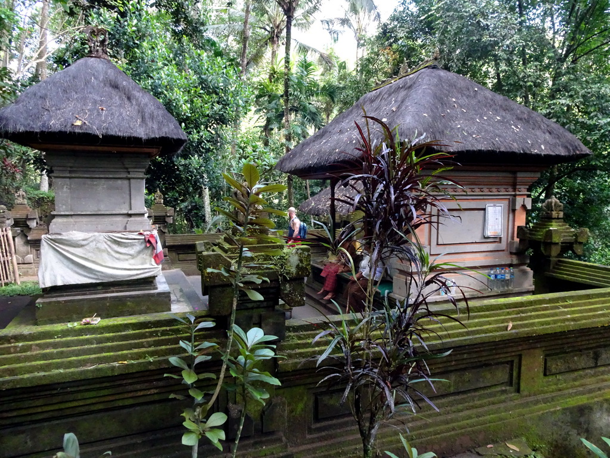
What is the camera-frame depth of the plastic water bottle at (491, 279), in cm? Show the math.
Opposite edges: (491, 268), (490, 290)
Physical size parallel to the image plane ≈ 34.2 cm
Size in pixels = √((491 - 490)² + (290 - 268)²) = 22 px
Focal length ≈ 370 px
Depth = focal length × physical size / size in pixels = 370 × 34.2 / 22 = 575.2 cm
